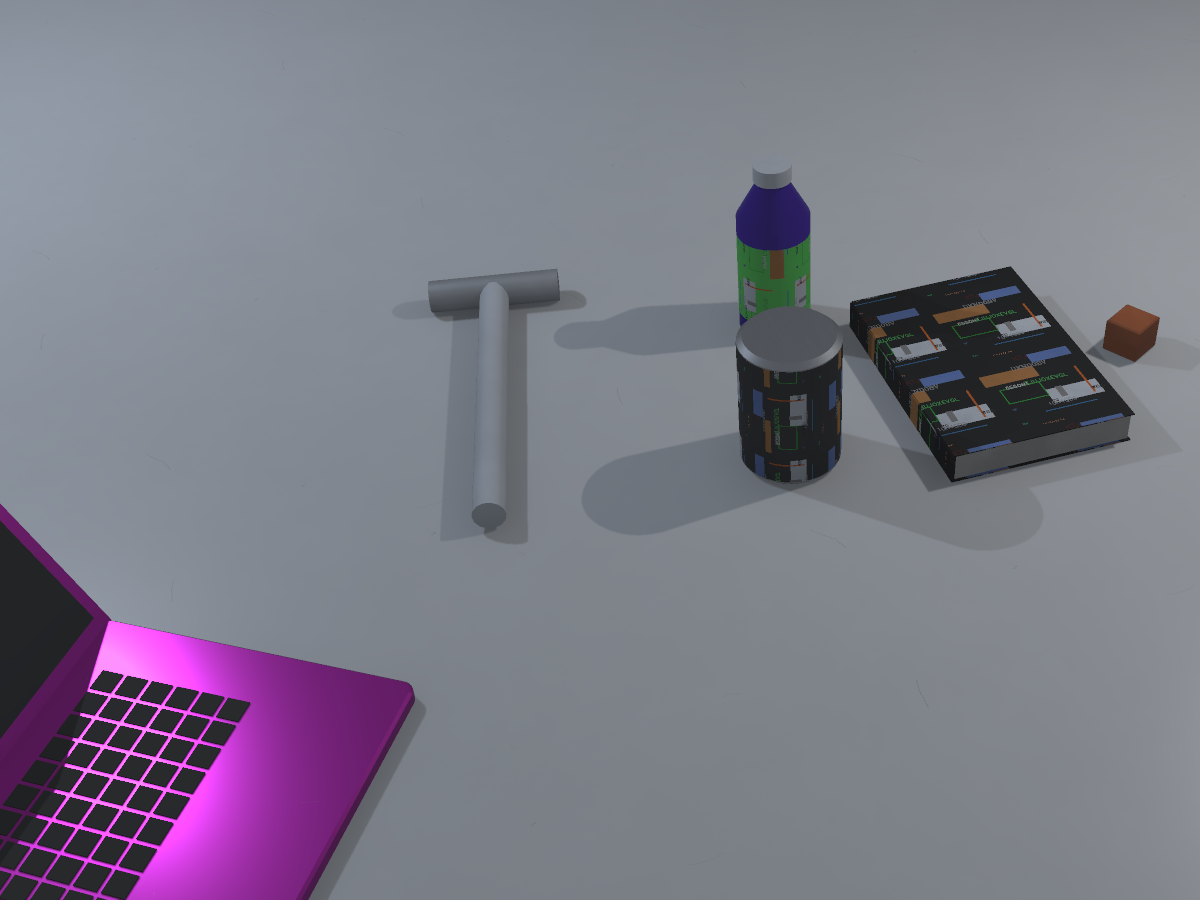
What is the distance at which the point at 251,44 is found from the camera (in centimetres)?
175.6

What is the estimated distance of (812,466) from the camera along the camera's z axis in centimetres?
109.0

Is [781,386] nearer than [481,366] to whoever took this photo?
Yes

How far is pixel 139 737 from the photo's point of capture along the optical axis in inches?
37.83

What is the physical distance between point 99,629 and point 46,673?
52 millimetres

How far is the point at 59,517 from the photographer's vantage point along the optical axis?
1.15 m

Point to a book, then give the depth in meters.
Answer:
[988, 374], 1.139 meters

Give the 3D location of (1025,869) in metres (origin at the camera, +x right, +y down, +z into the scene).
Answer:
(0.236, 0.233, 0.846)

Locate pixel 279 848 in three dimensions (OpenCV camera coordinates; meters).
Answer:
(-0.186, 0.232, 0.887)

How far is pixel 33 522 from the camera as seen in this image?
1.15m

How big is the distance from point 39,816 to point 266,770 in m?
0.14

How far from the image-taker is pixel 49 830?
0.91 m

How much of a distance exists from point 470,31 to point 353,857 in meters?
1.10

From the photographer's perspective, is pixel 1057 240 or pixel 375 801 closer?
pixel 375 801

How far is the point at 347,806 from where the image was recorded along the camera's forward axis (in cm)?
90.6

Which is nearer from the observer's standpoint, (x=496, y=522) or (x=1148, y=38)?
(x=496, y=522)

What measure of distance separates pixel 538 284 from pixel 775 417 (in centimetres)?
31.0

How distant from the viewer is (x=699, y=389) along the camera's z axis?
3.926 feet

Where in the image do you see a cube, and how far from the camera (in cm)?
[1131, 332], 116.0 cm
